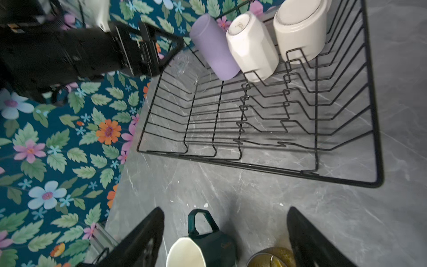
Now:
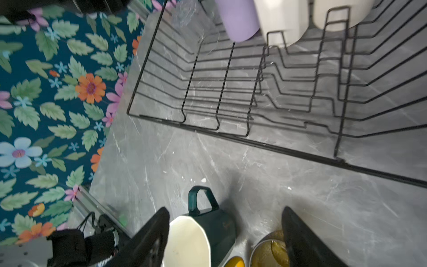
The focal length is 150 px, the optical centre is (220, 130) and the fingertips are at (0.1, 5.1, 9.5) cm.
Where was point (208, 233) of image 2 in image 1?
[205, 252]
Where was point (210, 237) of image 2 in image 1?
[207, 256]
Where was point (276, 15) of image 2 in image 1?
[248, 60]
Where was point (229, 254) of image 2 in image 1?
out of view
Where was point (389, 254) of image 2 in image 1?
[380, 261]
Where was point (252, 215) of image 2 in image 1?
[251, 235]
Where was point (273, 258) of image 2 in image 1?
out of view
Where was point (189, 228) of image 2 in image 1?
[191, 251]
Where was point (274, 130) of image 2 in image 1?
[262, 152]
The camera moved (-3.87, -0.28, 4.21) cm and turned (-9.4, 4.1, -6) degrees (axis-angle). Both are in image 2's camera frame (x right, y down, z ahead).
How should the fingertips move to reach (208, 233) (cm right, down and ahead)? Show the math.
Same point in image 1: (205, 252)
Lens distortion: small
With the camera's turn undone = (205, 252) rotated by (9.4, -4.1, 6) degrees = (186, 214)
Disparity in x = 186 - 208 = -22 px
Pixels from centre = 186 - 220 = -34 px
Depth = (focal length × move right - pixels from centre × move ahead) / disparity = (150 × (-3.87) - (-34) × 4.21) / (-22) = (-580.5 - (-143.14)) / (-22) = -437.36 / (-22) = 19.9 cm
Right of the camera ≈ -1.6 cm
Down from the camera ≈ 12.8 cm
From the fingertips = (right, down, depth) - fingertips = (-1.6, 12.8, 19.9) - (0.1, 5.1, 9.5) = (-1.7, 7.7, 10.4) cm
Between the fingers? no
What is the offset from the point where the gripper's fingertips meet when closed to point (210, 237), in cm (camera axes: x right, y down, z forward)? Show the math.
Same point in image 1: (207, 256)
Lens distortion: small
With the camera's turn undone = (207, 256) rotated by (9.4, -4.1, 6) degrees = (187, 218)
Disparity in x = 187 - 210 = -23 px
Pixels from centre = 187 - 220 = -33 px
Depth = (focal length × move right - pixels from centre × move ahead) / disparity = (150 × (-3.87) - (-33) × 4.21) / (-23) = (-580.5 - (-138.93)) / (-23) = -441.57 / (-23) = 19.2 cm
Right of the camera ≈ -1.2 cm
Down from the camera ≈ 12.9 cm
From the fingertips = (right, down, depth) - fingertips = (-1.2, 12.9, 19.2) - (0.1, 5.1, 9.5) = (-1.3, 7.8, 9.7) cm
Between the fingers? no
